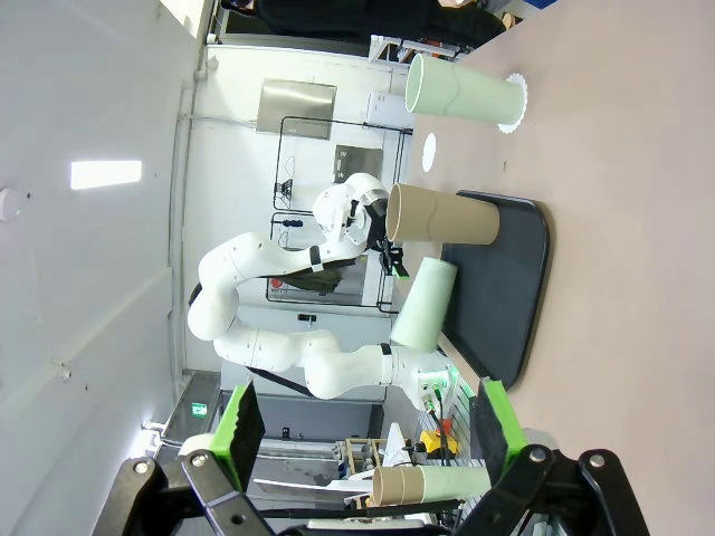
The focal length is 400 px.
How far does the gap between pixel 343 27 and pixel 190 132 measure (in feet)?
8.422

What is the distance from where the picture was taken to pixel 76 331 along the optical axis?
7.526ft

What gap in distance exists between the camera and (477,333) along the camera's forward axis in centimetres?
62.5

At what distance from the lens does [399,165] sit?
4.232m

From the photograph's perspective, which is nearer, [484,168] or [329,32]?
[484,168]

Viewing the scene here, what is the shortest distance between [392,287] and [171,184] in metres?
2.682

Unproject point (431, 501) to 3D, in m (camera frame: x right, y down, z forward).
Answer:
(0.147, 0.457, 0.743)

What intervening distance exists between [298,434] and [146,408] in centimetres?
220.2

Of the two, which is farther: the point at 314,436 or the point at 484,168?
the point at 314,436

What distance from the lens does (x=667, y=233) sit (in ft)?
0.879

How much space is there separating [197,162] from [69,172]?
2112 mm

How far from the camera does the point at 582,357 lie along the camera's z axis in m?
0.371

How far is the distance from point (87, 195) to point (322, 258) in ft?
7.376

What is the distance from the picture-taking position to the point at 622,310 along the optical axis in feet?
1.047

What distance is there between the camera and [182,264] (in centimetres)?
431.1

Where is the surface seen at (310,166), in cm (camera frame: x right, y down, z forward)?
(-53.3, -120.5, 414.8)

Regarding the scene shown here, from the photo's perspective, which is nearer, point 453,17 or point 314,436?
point 453,17

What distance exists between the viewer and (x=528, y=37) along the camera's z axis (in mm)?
481

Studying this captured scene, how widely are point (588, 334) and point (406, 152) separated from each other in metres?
4.101

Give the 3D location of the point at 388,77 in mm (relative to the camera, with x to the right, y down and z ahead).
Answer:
(299, -2183, 3969)

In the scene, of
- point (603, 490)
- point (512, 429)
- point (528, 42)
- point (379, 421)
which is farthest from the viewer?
point (379, 421)

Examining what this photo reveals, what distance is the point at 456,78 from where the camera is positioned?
482 millimetres

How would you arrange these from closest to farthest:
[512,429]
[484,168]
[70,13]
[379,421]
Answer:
[512,429] < [484,168] < [70,13] < [379,421]
